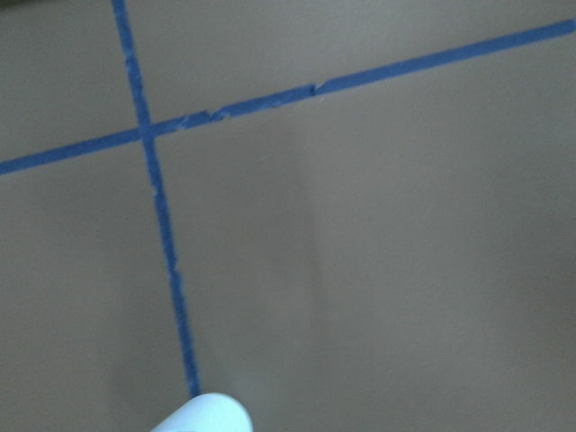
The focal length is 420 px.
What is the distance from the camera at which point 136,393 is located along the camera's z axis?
304mm

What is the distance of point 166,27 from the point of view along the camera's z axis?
1.031 ft

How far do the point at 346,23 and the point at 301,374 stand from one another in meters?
0.259

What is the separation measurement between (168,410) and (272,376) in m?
0.080

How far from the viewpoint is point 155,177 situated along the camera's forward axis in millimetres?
310

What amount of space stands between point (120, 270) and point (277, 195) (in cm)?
12.9

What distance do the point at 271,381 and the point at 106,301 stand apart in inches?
5.29

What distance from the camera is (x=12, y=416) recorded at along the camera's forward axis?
1.011 ft

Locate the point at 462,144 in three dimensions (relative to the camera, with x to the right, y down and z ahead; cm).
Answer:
(12.5, -5.1, 30.0)

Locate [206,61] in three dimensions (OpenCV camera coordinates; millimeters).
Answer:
(-62, -115, 312)

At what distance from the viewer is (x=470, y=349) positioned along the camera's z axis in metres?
0.294

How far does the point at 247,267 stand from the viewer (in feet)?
0.997

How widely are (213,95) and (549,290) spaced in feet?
0.916

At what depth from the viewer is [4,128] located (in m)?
0.317

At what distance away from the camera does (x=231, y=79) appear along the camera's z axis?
31.0 centimetres

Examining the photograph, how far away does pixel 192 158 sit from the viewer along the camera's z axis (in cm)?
30.9

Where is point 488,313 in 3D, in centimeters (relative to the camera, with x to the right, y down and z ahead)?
(14.1, 7.0, 29.4)

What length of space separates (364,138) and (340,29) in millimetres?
83
